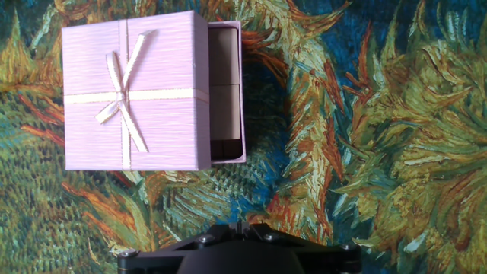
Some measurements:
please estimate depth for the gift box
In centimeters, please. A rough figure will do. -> Maybe 33 cm.
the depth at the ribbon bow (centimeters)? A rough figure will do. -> Maybe 34 cm.
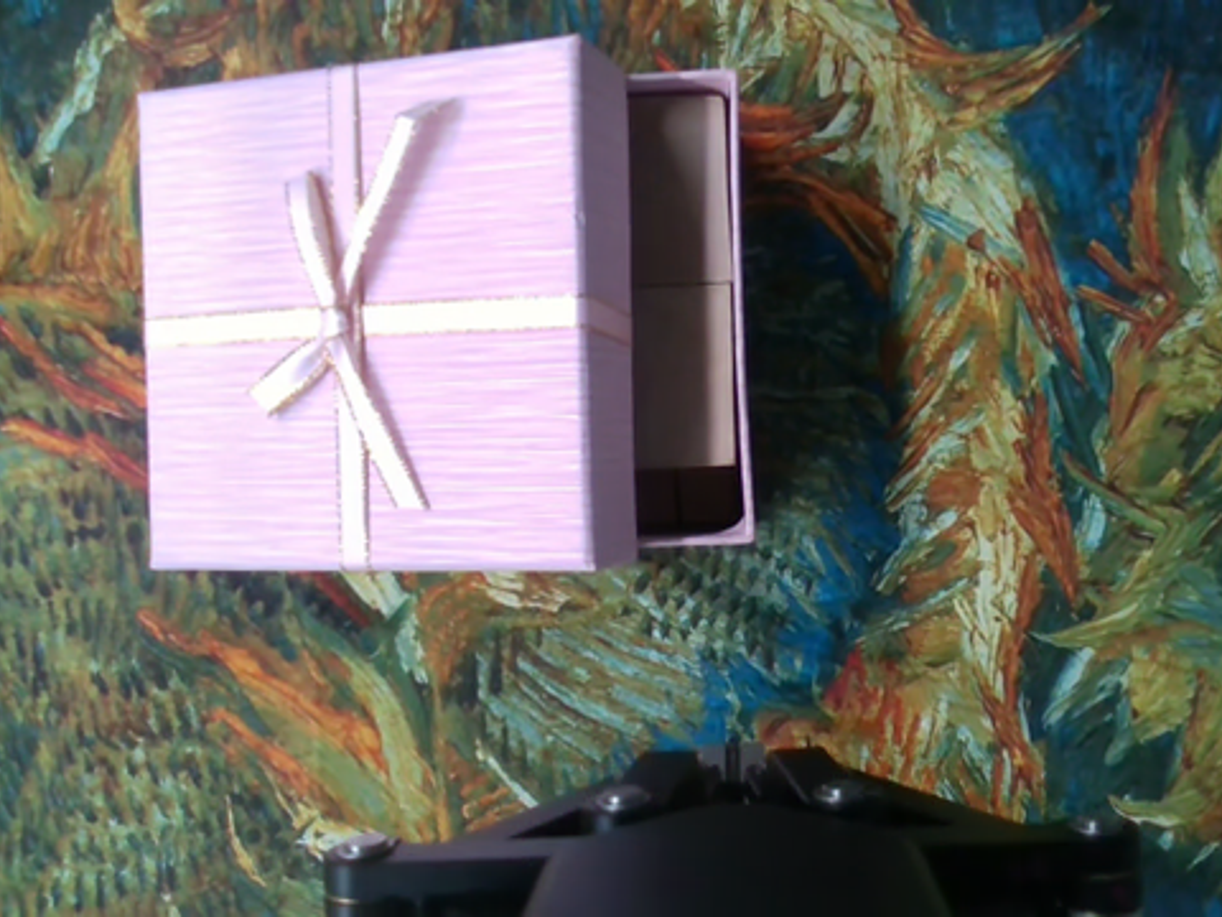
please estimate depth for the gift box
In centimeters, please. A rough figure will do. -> Maybe 33 cm.
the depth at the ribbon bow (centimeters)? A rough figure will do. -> Maybe 34 cm.
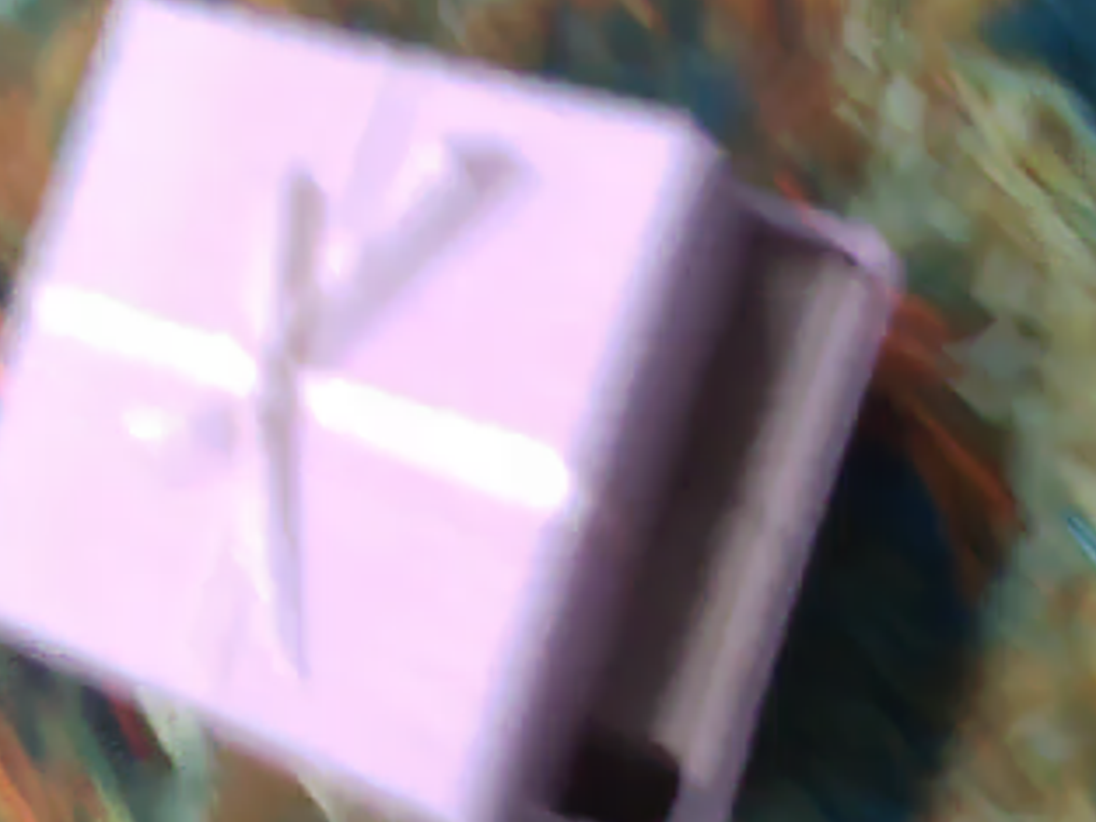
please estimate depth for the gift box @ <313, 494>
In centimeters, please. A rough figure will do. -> Maybe 35 cm.
